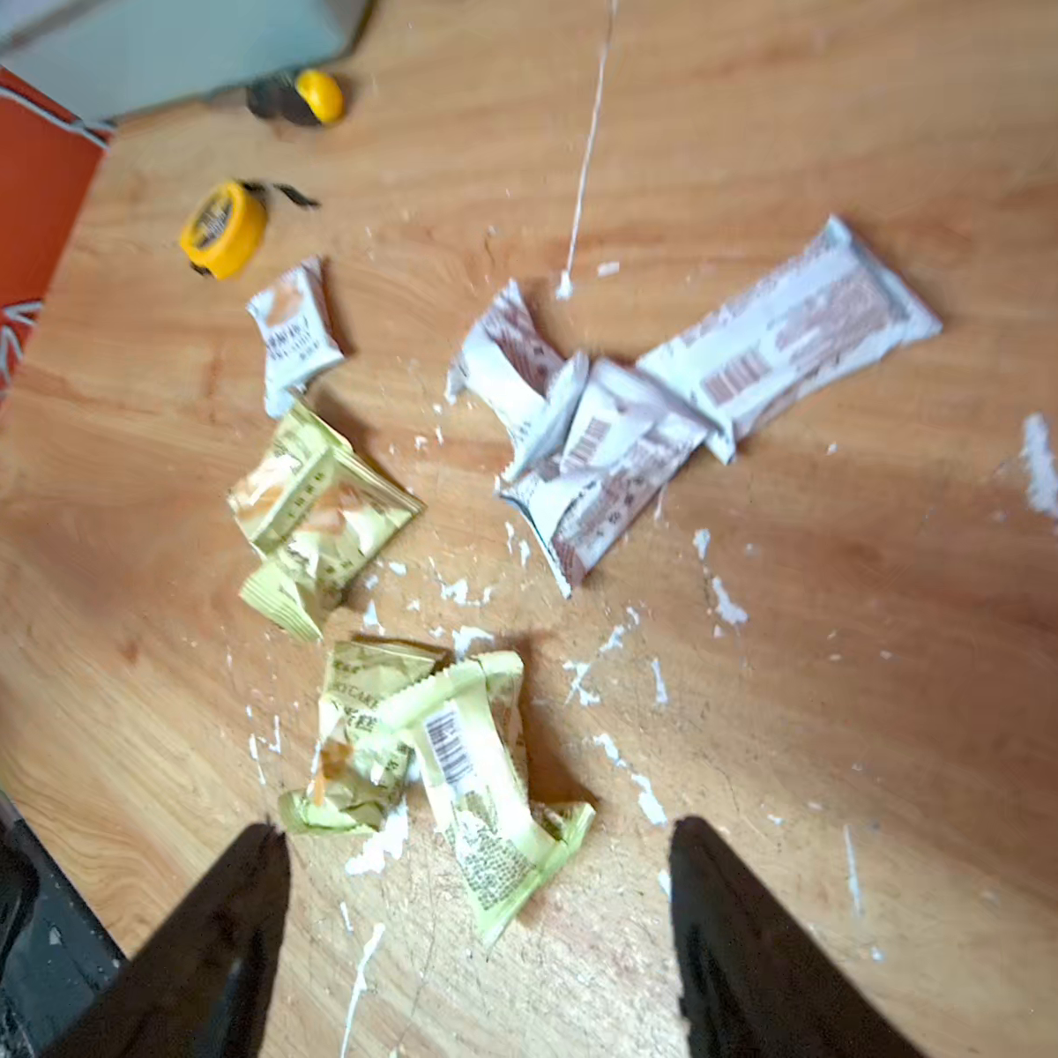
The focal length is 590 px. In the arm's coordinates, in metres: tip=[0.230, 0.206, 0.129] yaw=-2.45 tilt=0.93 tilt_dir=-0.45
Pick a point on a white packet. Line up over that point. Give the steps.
White packet: at (830, 310)
Where the gripper would land: (656, 805)
Offset right in the picture ≈ 0.073 m
Offset up in the picture ≈ 0.140 m
Picture right, in the arm's axes = (cos(yaw), sin(yaw)) = (cos(-2.45), sin(-2.45)) = (-0.770, -0.638)
Picture up, in the arm's axes = (-sin(yaw), cos(yaw)) = (0.638, -0.770)
Move = offset right · picture right + offset up · picture up = 0.073 · (-0.770, -0.638) + 0.140 · (0.638, -0.770) = (0.033, -0.154) m
Target = tip + move = (0.230, 0.206) + (0.033, -0.154) = (0.263, 0.052) m
Distance to move = √(0.033² + (-0.154)²) = 0.157 m
Lined up to begin with (within 0.02 m)? 0.157 ≥ 0.02, so no
